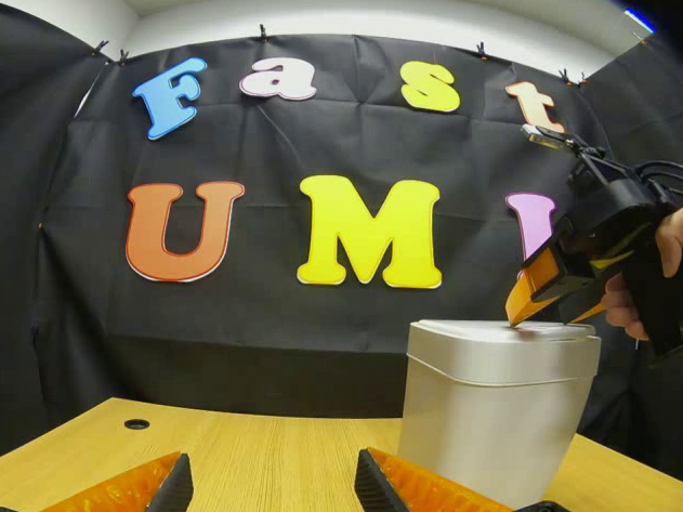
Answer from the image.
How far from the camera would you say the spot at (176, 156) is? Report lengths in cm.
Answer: 80.6cm
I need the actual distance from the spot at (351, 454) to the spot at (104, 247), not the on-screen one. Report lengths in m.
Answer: 0.763m
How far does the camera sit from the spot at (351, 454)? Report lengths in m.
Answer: 0.504m
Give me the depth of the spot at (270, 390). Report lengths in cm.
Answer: 69.3cm
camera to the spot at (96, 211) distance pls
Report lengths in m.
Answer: 0.706m
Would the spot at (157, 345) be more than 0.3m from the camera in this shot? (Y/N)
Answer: Y
